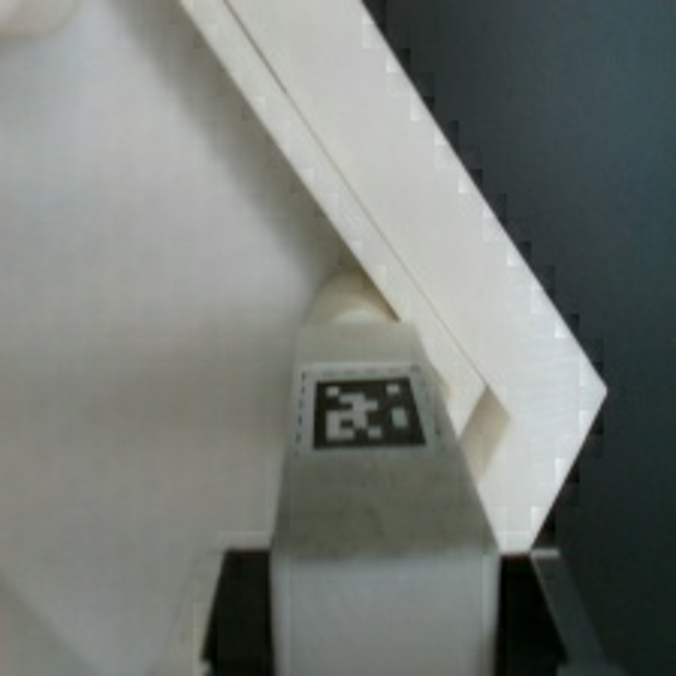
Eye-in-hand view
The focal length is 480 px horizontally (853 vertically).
> Range to the spot at <173, 70>? Answer in centimeters.
Its depth is about 13.6 cm.
> What's the distance to the spot at <547, 104> from the camera position? Answer in centimeters.
Close to 14.8 cm.
> How far apart, point to point, are the spot at <547, 104> and the spot at <556, 273>? Answer in centimeters.
It's about 3.1 cm.
> Please report the distance between the lens and the spot at <279, 402>. Answer in centimeters.
Roughly 15.3 cm from the viewpoint.
> Give me the difference in range between the spot at <556, 273> and the spot at <303, 92>, the first being farther. Answer in centimeters.
by 4.1 cm
> Estimate how far from the lens the spot at <656, 638> is. Answer in centimeters.
Estimated at 17.8 cm.
> quick q: the spot at <463, 194> under 7 cm from the cam?
No.
